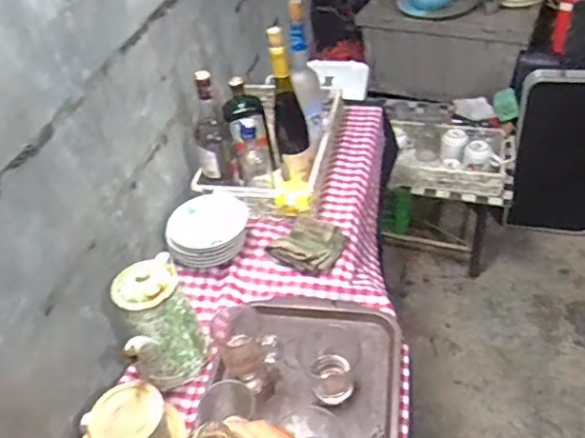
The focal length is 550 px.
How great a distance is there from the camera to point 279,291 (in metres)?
1.040

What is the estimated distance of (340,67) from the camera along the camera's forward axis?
1.906 meters

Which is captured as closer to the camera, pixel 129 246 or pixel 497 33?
pixel 129 246

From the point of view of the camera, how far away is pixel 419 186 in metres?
1.790

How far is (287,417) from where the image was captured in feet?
2.810

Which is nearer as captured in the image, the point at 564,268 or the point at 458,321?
the point at 458,321

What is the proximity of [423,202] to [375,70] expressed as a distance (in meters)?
0.558

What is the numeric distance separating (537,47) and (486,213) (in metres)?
0.629

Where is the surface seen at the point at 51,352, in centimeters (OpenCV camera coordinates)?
(-34.3, 19.1, 78.4)

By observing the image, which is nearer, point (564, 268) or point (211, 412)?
point (211, 412)

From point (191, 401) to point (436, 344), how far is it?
1.087 metres

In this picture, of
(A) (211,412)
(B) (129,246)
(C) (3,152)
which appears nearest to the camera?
(C) (3,152)

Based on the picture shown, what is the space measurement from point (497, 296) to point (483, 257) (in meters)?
0.160

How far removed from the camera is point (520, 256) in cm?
209.7

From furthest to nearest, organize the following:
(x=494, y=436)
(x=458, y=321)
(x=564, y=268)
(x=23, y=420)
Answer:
(x=564, y=268), (x=458, y=321), (x=494, y=436), (x=23, y=420)

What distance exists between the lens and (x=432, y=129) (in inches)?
71.28

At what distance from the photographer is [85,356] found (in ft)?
2.862

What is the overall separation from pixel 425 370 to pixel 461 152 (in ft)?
2.276

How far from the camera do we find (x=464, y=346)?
1780mm

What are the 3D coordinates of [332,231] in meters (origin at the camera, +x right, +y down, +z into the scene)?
(0.076, 0.025, 1.058)

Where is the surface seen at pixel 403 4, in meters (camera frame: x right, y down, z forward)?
(0.417, -0.806, 2.062)

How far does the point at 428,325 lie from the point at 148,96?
1.220m

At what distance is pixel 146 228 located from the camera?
40.92 inches
